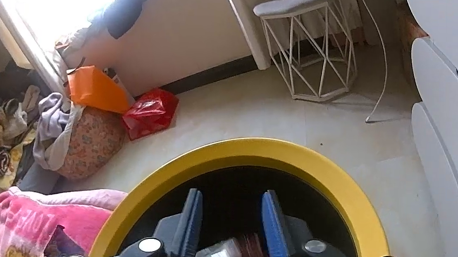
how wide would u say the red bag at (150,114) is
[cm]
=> 36.7
